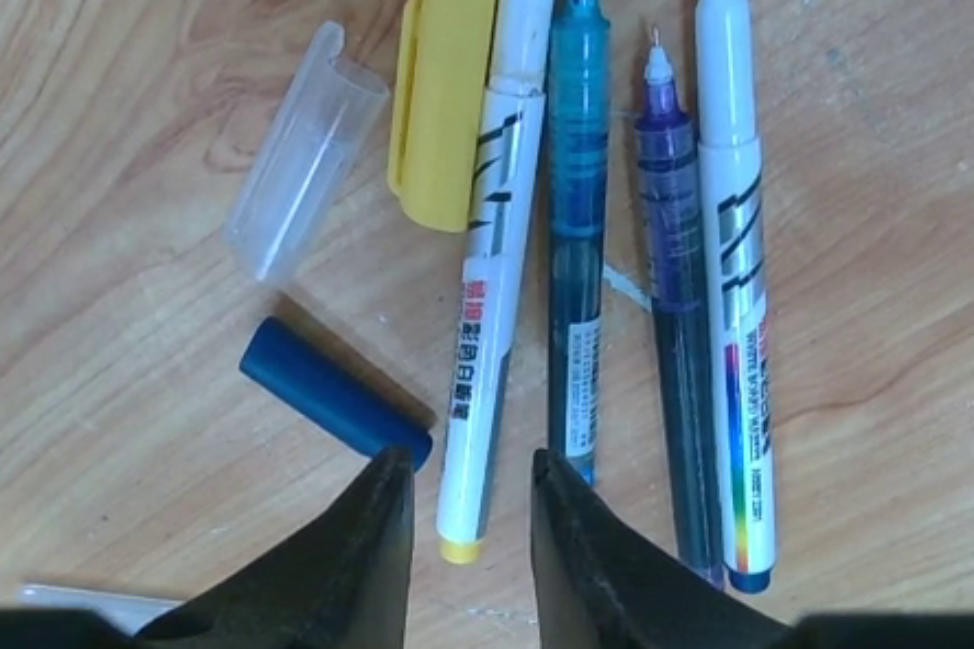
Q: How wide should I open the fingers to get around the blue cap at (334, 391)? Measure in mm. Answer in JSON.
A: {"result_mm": 12}
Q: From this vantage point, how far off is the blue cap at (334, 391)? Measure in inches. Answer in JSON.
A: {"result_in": 6.4}
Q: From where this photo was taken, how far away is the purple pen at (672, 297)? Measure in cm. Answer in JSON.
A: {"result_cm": 15.0}
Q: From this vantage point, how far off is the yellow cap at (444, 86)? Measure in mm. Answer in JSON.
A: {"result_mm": 134}
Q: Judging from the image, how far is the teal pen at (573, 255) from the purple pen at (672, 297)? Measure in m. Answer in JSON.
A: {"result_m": 0.019}
